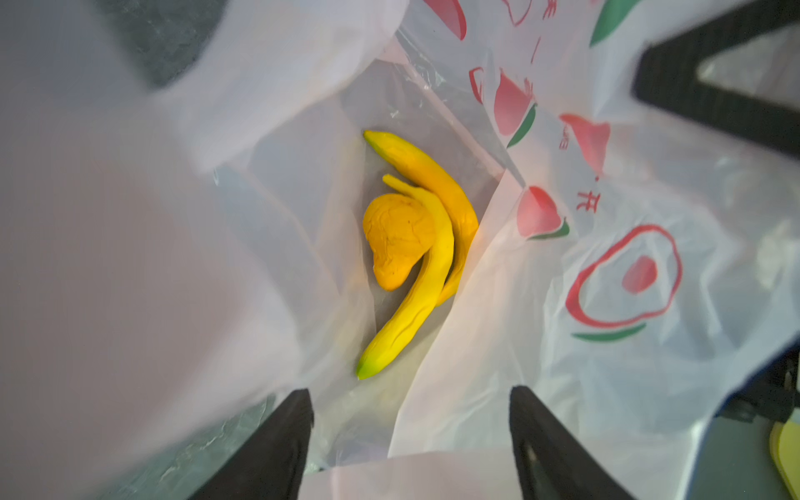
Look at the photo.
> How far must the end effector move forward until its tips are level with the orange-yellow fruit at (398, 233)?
16.4cm.
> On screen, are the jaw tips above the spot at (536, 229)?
No.
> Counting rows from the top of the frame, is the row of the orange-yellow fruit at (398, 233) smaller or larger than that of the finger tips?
Smaller.
